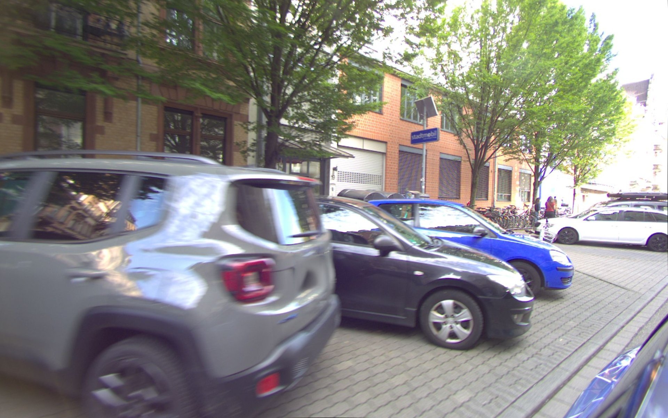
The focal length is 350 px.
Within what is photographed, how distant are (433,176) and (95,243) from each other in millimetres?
18775

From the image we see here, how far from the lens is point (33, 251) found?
2045 millimetres

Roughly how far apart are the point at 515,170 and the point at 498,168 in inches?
112

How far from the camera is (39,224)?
2128mm

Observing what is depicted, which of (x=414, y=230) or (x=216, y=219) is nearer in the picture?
(x=216, y=219)

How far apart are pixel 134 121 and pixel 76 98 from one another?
502 cm

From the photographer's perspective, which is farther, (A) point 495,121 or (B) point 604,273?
(A) point 495,121

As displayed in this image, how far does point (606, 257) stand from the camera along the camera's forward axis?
966 centimetres

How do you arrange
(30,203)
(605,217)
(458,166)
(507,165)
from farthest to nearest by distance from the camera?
(507,165), (458,166), (605,217), (30,203)

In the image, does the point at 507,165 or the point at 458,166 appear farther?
the point at 507,165

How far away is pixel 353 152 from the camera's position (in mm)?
15524

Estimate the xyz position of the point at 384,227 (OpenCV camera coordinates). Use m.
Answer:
(0.60, 0.24, 3.79)

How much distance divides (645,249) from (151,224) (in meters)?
15.7

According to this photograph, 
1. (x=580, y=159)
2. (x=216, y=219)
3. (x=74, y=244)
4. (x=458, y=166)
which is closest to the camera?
(x=216, y=219)

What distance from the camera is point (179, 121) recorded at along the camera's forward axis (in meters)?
13.0

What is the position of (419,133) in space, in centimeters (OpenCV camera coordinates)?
(215, -165, 828)

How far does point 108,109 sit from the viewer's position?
9.26 metres

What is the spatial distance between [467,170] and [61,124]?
20433 millimetres

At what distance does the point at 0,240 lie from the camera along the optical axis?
85.8 inches

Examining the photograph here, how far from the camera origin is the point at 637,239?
487 inches

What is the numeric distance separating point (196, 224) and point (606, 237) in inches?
606

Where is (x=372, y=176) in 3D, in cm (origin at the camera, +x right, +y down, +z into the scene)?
(203, -132, 1638)

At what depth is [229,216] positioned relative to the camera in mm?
1827
